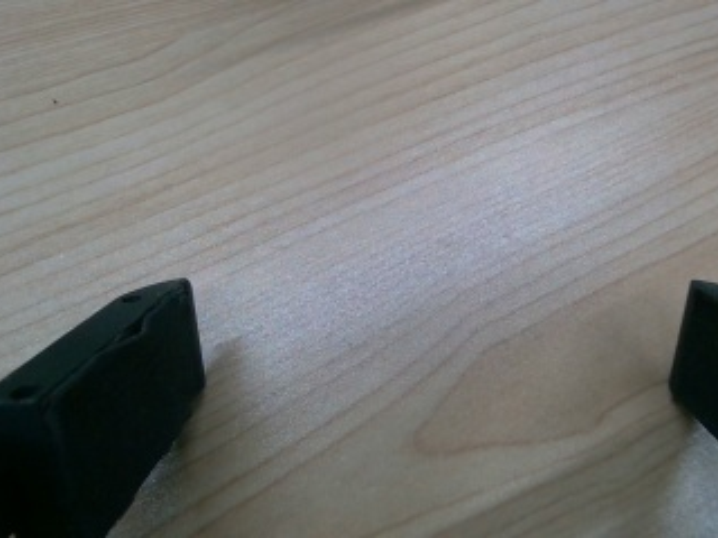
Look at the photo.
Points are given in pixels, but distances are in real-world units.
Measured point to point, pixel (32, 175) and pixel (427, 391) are 0.109 meters apart.
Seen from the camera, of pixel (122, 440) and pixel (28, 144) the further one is pixel (28, 144).
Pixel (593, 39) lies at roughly 0.139 meters from the camera.
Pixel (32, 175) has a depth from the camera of 0.124 meters.
